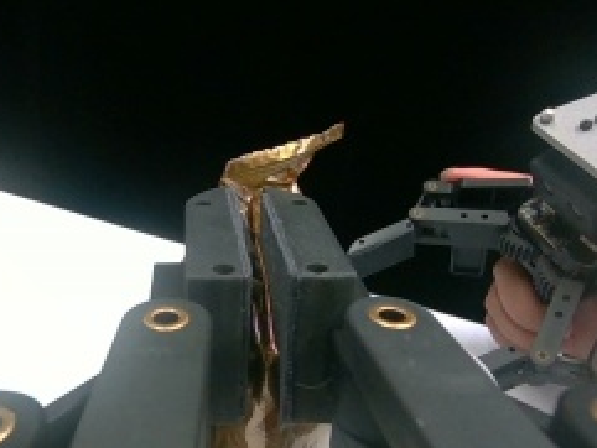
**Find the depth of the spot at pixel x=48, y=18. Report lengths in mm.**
1109 millimetres or so.

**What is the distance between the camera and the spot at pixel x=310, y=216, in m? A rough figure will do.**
About 0.10 metres.

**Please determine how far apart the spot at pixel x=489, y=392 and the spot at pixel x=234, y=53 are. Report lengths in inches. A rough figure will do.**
They're about 42 inches apart.

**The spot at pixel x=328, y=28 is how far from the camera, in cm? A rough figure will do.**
I'd say 100 centimetres.

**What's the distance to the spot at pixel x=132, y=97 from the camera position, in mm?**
Estimated at 1132 millimetres.

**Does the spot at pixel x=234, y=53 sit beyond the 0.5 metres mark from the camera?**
Yes

